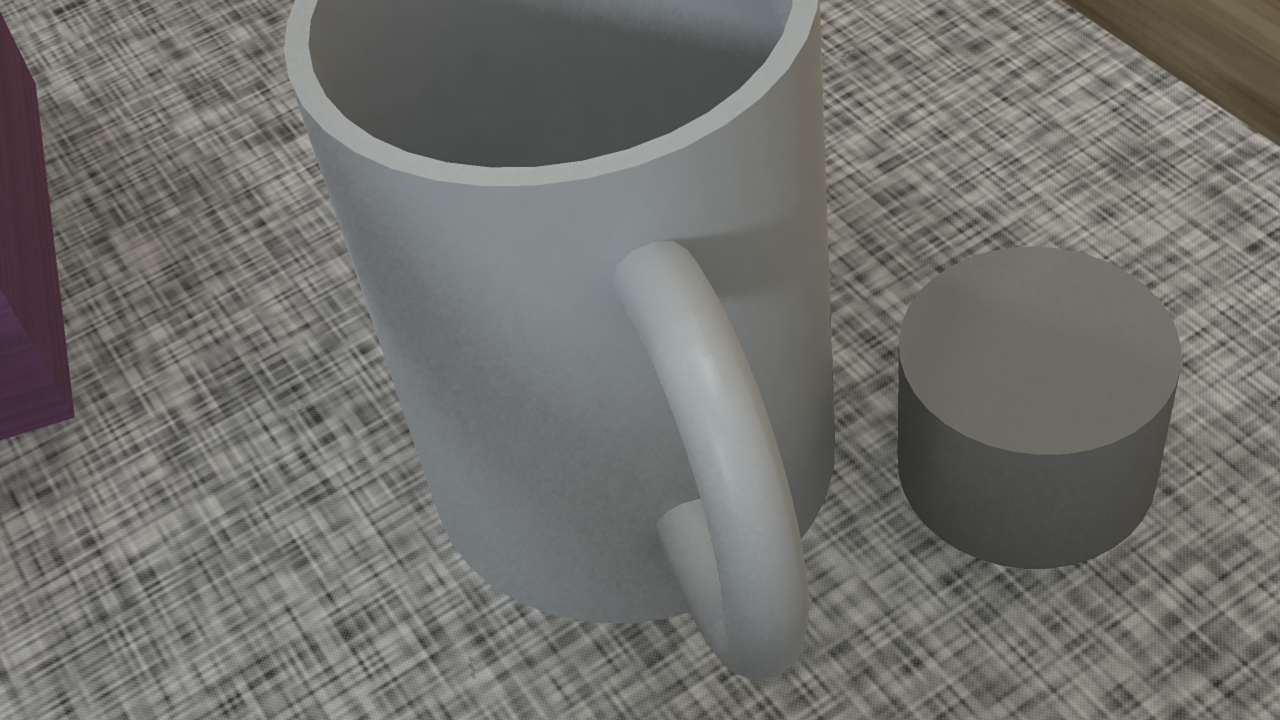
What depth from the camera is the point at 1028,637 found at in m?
0.24

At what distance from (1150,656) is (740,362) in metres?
0.09

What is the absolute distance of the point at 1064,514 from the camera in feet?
0.79

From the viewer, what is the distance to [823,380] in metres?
0.24

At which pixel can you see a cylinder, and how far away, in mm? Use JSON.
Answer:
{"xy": [1034, 405], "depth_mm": 235}

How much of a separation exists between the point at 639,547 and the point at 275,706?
6.0cm

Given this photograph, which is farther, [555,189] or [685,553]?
[685,553]

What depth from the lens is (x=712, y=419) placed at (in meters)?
0.18

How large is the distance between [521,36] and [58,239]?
0.12 metres

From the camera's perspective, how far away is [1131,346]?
0.24 metres

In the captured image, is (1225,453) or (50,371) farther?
(50,371)

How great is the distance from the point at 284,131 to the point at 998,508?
16.8 centimetres

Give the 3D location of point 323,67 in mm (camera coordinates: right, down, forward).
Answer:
(-40, -37, 212)

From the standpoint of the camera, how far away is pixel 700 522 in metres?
0.23

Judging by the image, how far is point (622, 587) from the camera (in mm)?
244

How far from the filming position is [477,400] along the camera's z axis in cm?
21.7

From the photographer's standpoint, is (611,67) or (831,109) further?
(831,109)

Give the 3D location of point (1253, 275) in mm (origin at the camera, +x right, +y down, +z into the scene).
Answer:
(103, -14, 283)
